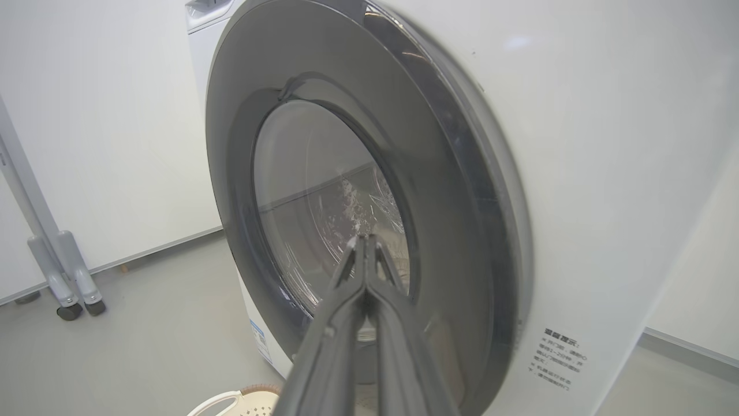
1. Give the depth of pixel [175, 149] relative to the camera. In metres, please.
The camera is 1.102 metres from pixel [175, 149].
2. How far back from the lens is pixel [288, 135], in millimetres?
About 356 millimetres from the camera.
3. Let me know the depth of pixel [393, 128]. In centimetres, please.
That's 20.6 centimetres.
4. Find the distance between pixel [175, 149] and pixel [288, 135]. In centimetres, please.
~99.8 centimetres
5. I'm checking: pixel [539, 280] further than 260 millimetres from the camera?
No.
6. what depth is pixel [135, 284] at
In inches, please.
I'd say 38.9 inches.
